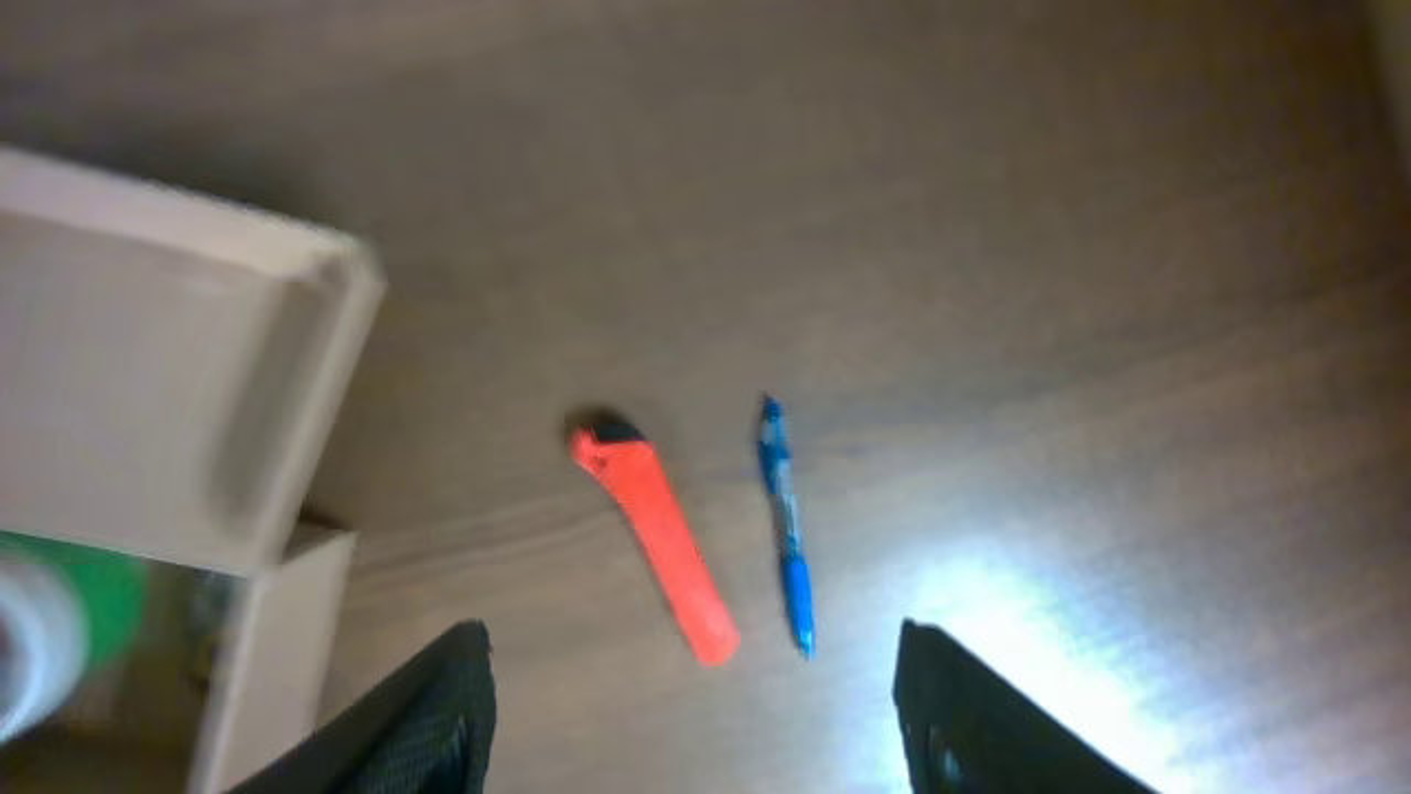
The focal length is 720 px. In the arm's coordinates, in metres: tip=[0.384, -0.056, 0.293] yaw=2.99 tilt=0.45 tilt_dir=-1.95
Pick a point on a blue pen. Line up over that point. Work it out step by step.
Blue pen: pixel (777, 455)
Where the gripper would land: (643, 465)
Error right in the image ≈ 0.073 m
Error up in the image ≈ 0.004 m
Image right, in the arm's axes = (cos(yaw), sin(yaw)) = (cos(2.99), sin(2.99)) = (-0.989, 0.151)
Image up, in the arm's axes = (-sin(yaw), cos(yaw)) = (-0.151, -0.989)
Move = error right · image right + error up · image up = 0.073 · (-0.989, 0.151) + 0.004 · (-0.151, -0.989) = (-0.073, 0.007) m
Goal = tip + move = (0.384, -0.056) + (-0.073, 0.007) = (0.311, -0.049) m
Distance to move = √((-0.073)² + 0.007²) = 0.073 m
Lined up before moving (within 0.02 m)? 0.073 ≥ 0.02, so no
